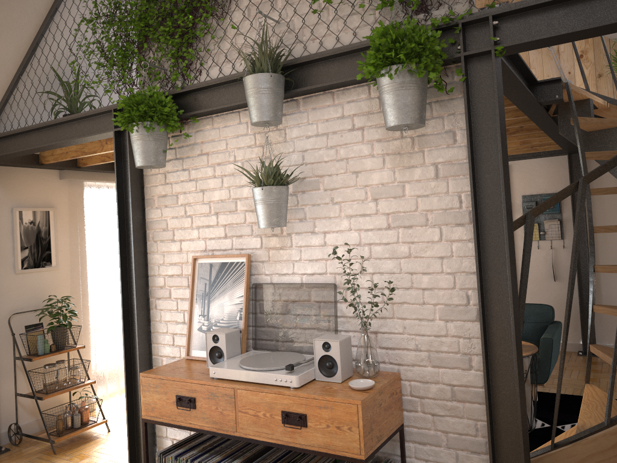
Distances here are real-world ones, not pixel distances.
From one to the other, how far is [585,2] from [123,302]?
2945 mm

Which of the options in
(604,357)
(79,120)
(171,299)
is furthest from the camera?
(79,120)

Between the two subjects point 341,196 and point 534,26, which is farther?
point 341,196

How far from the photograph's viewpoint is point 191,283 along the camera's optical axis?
3.08 metres

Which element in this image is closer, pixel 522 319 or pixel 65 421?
pixel 522 319

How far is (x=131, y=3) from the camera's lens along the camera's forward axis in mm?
3256

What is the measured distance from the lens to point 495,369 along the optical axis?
2.25 metres

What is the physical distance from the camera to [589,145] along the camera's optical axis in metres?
3.70

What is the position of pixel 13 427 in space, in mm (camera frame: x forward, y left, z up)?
(4568, 2524, -1867)

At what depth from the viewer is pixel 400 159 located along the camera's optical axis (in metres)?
2.51

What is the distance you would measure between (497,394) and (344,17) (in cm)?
189

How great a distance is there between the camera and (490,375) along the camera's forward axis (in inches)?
89.2

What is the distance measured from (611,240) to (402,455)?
4897mm

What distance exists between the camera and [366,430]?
214 centimetres

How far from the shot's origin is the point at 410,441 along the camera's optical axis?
2488 millimetres

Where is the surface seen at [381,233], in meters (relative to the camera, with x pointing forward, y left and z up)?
(2.56, -0.35, -0.12)

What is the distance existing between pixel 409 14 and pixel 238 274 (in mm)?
1591

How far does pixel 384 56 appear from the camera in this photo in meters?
2.24

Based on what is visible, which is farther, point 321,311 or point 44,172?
point 44,172

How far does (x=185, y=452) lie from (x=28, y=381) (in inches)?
107

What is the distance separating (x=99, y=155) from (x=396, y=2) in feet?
11.6

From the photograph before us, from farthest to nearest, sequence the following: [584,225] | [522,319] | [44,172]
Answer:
[584,225], [44,172], [522,319]

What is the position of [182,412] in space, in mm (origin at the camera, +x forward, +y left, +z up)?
(2606, 616, -995)
